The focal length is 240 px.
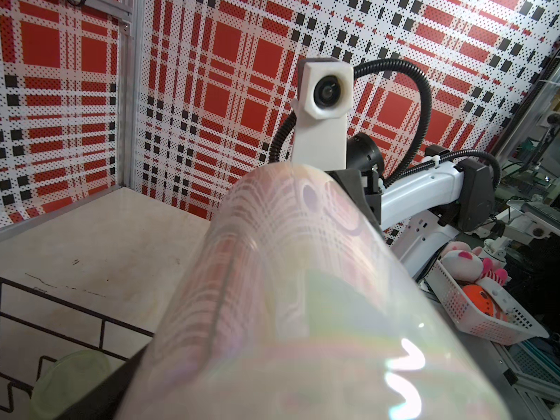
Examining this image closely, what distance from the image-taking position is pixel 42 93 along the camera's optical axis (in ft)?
1.747

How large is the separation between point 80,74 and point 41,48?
0.292ft

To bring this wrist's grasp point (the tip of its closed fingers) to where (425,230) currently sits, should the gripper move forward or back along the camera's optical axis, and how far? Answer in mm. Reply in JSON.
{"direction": "forward", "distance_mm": 303}

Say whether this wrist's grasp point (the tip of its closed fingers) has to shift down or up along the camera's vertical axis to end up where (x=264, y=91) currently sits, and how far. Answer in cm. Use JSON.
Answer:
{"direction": "up", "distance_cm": 35.7}

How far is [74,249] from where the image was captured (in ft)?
1.753

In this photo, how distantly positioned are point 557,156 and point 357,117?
1.462ft

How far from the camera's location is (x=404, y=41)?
55.5cm

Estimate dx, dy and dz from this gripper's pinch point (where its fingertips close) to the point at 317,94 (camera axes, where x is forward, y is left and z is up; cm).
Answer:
(7.0, -2.3, 12.7)

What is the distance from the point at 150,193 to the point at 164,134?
211mm

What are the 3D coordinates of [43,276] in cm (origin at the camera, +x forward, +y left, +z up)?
(46.7, 44.3, -11.6)

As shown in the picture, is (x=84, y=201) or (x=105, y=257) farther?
(x=84, y=201)

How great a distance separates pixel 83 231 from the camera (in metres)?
0.583

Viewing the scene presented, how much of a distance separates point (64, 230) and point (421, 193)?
74.1cm

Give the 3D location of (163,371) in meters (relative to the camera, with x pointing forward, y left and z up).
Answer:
(0.061, 0.029, -0.038)

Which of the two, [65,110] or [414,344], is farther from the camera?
[65,110]

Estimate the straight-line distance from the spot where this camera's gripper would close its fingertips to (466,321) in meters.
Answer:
0.827

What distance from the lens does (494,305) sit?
2.205 feet

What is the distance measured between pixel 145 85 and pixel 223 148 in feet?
0.913

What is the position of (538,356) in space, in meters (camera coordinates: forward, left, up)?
(0.954, -1.107, -0.587)

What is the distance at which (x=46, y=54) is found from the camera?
508 millimetres

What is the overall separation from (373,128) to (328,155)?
20.72 inches

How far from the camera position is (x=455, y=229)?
1.253ft

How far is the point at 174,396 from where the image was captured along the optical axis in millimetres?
53

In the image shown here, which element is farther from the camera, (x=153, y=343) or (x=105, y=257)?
(x=105, y=257)

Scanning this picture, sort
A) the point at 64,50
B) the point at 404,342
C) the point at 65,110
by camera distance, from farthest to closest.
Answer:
the point at 65,110
the point at 64,50
the point at 404,342

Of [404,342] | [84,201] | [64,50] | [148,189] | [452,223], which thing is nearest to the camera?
[404,342]

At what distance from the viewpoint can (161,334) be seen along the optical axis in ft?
0.238
